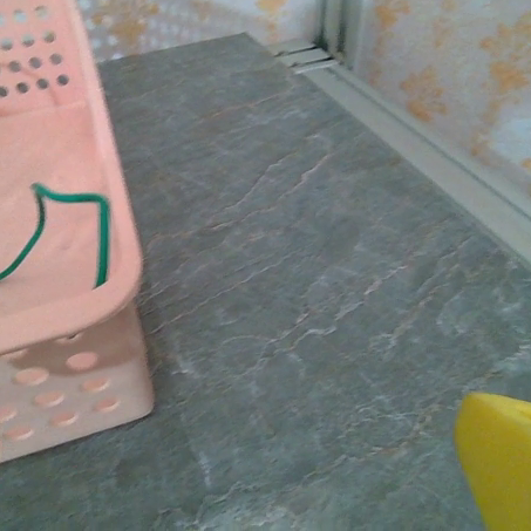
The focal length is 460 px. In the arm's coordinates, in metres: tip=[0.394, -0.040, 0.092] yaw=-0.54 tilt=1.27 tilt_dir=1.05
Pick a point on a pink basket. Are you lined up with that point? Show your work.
Pink basket: at (19, 367)
Where the gripper would land if lowered vertically: (241, 529)
Offset right in the image ≈ -0.056 m
Offset up in the image ≈ 0.022 m
Image right, in the arm's axes = (cos(yaw), sin(yaw)) = (cos(-0.54), sin(-0.54)) = (0.858, -0.514)
Image up, in the arm's axes = (-sin(yaw), cos(yaw)) = (0.514, 0.858)
Move = offset right × image right + offset up × image up = -0.056 × (0.858, -0.514) + 0.022 × (0.514, 0.858) = (-0.037, 0.048) m
Goal = tip + move = (0.394, -0.040) + (-0.037, 0.048) = (0.357, 0.008) m
Length of the move = √((-0.037)² + 0.048²) = 0.061 m
Lined up (within 0.02 m)? 0.061 ≥ 0.02, so no
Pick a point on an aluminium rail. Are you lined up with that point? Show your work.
Aluminium rail: at (420, 150)
Where the gripper would land if lowered vertically: (241, 529)
Offset right in the image ≈ 0.132 m
Offset up in the image ≈ 0.237 m
Image right, in the arm's axes = (cos(yaw), sin(yaw)) = (cos(-0.54), sin(-0.54)) = (0.858, -0.514)
Image up, in the arm's axes = (-sin(yaw), cos(yaw)) = (0.514, 0.858)
Move = offset right × image right + offset up × image up = 0.132 × (0.858, -0.514) + 0.237 × (0.514, 0.858) = (0.235, 0.135) m
Goal = tip + move = (0.394, -0.040) + (0.235, 0.135) = (0.629, 0.095) m
Length of the move = √(0.235² + 0.135²) = 0.271 m
Lined up (within 0.02 m)? 0.271 ≥ 0.02, so no
